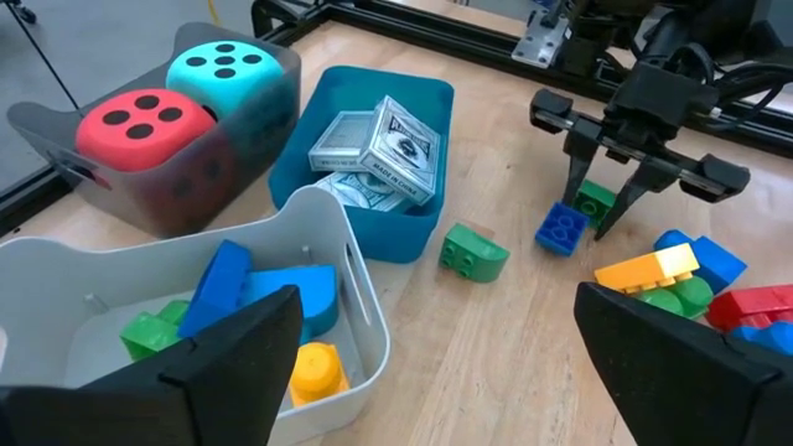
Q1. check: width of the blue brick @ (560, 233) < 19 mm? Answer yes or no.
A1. no

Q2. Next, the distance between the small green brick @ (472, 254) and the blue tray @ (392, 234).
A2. 63 mm

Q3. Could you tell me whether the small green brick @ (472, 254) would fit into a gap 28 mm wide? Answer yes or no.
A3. no

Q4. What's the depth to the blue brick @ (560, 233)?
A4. 334 mm

